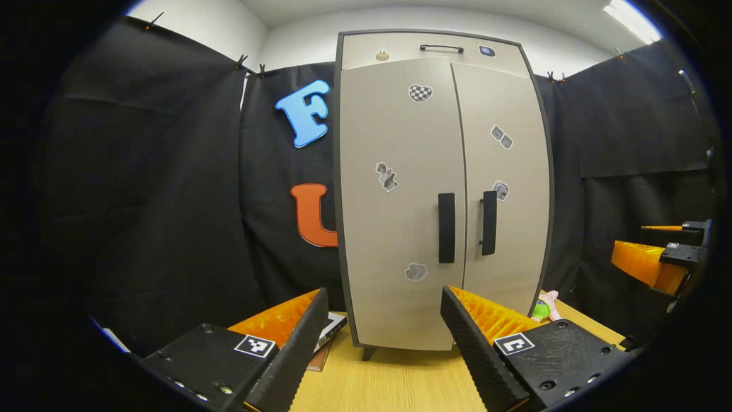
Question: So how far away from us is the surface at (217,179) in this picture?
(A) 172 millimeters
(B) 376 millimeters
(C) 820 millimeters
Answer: (C)

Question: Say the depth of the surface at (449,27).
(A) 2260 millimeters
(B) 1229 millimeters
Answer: (B)

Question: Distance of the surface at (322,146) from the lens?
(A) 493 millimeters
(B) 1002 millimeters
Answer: (B)

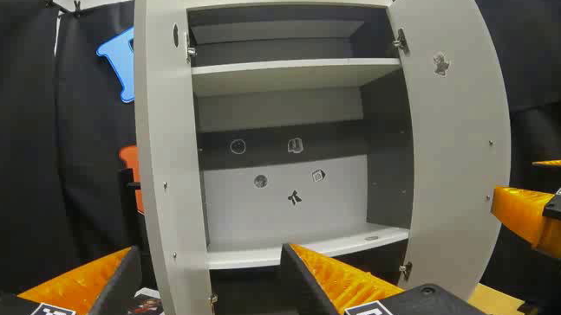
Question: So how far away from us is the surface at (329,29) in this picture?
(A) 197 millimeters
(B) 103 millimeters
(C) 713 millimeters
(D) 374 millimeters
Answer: (C)

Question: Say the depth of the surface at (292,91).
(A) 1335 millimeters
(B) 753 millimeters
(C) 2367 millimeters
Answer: (B)

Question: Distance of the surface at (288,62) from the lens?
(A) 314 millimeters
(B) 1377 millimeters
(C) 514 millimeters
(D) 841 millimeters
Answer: (C)

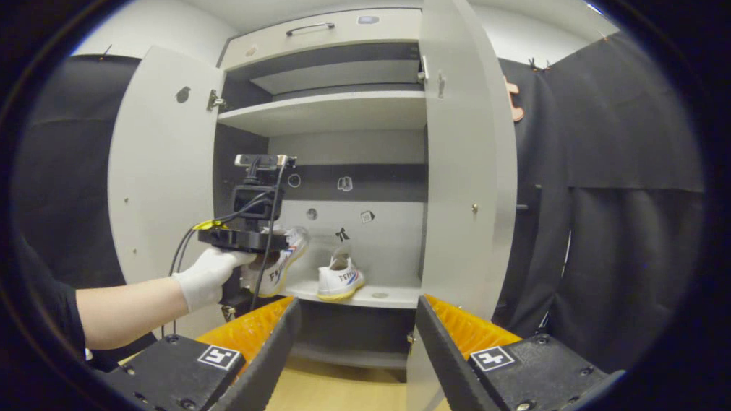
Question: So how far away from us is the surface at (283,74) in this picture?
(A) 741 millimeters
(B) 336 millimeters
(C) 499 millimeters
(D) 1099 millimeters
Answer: (C)

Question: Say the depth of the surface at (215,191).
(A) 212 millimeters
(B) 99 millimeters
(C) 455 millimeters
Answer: (C)

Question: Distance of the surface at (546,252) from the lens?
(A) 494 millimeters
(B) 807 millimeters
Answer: (B)

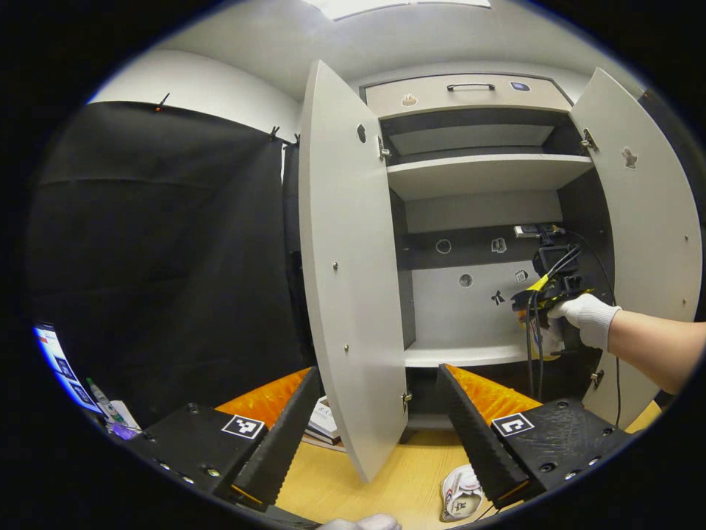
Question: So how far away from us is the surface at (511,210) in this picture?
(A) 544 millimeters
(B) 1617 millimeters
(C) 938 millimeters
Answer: (A)

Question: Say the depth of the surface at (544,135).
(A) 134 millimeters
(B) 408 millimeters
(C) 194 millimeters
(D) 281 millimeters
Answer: (B)

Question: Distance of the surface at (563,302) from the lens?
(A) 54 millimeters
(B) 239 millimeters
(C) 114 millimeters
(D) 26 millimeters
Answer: (B)

